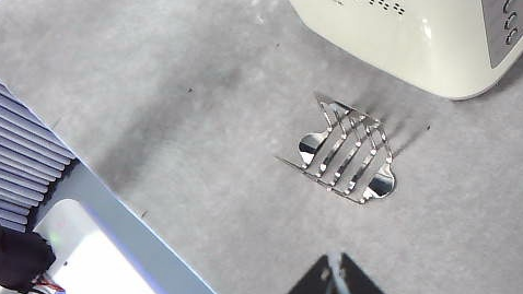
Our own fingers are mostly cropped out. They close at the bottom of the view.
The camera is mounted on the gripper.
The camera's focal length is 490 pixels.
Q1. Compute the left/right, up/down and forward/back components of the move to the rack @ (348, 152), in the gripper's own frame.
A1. right: 1.4 centimeters, down: 8.8 centimeters, forward: 36.3 centimeters

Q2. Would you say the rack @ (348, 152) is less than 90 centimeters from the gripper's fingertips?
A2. yes

